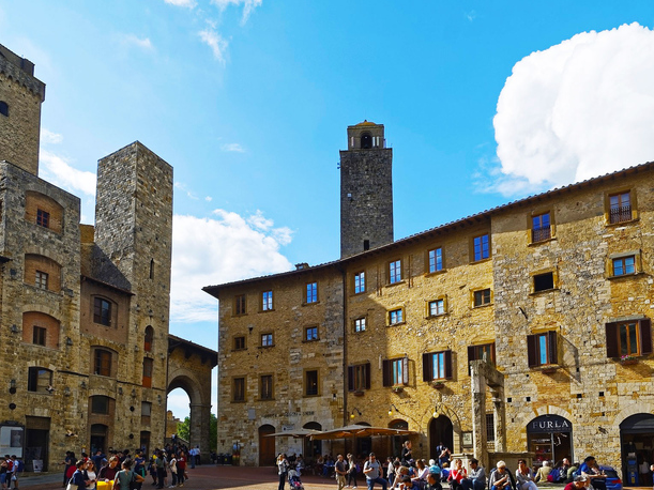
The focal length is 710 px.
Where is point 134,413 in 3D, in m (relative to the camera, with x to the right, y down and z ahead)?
(-10.98, 9.62, 40.47)

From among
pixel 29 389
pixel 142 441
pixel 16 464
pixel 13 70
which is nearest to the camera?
pixel 16 464

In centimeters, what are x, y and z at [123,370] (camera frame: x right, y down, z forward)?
(-1151, 713, 4022)

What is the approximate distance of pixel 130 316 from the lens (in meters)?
41.4

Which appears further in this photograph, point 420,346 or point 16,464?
point 420,346

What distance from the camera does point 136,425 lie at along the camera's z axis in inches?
1589

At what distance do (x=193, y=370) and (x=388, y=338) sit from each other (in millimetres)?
16763

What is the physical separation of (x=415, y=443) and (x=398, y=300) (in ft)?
24.9

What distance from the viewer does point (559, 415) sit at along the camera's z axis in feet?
101

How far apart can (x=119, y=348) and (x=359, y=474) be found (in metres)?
15.2

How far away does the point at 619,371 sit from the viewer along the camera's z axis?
96.6 ft

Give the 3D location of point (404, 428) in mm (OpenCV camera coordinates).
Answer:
(4027, 9591, 37033)

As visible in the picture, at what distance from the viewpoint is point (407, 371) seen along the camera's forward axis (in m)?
37.1

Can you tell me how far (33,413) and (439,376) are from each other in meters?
19.8

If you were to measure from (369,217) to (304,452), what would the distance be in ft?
72.4

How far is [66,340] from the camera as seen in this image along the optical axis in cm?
3632

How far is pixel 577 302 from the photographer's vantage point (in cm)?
3115

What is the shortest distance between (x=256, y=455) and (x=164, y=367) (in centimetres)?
784

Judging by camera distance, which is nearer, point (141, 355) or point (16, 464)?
point (16, 464)

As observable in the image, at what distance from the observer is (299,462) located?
27.8 meters

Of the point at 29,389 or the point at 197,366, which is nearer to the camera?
the point at 29,389

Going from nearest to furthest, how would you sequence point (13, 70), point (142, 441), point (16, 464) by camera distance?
point (16, 464)
point (142, 441)
point (13, 70)

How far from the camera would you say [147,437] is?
41.8 meters
